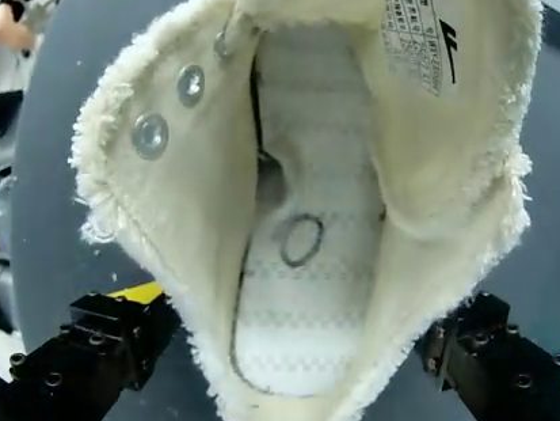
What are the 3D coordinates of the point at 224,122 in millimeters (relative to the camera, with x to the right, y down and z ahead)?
(-18, -27, 87)

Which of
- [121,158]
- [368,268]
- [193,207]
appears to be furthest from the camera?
[368,268]

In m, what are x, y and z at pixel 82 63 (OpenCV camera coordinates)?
(-0.145, -0.100, 0.150)

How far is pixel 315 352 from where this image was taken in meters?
0.12

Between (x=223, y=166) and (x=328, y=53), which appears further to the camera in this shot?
(x=328, y=53)

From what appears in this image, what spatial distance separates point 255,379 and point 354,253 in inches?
3.15

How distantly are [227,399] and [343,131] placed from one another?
137mm

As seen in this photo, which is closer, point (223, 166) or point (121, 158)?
point (121, 158)

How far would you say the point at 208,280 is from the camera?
0.09 m

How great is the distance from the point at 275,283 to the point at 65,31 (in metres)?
0.25

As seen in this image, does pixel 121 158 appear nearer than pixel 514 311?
Yes

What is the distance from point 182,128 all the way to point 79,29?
20.0cm

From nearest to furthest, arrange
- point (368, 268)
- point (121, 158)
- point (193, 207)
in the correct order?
point (121, 158)
point (193, 207)
point (368, 268)

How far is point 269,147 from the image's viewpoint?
0.14 m

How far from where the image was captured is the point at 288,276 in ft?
0.43

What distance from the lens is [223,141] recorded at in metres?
0.09

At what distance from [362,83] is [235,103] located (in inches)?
3.57

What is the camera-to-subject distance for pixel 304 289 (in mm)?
129

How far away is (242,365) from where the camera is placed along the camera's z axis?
0.13 meters

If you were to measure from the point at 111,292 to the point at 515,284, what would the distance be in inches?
10.04

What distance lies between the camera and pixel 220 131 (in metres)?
0.09

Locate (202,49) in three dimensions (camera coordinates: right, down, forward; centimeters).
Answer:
(-2.0, -4.1, 6.4)

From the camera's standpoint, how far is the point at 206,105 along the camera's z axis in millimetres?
74
